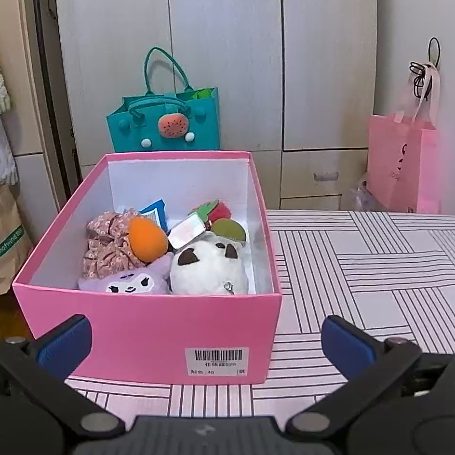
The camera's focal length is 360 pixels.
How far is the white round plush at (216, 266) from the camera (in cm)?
34.5
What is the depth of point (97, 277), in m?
0.386
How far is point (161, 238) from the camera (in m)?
0.382
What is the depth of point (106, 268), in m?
0.382
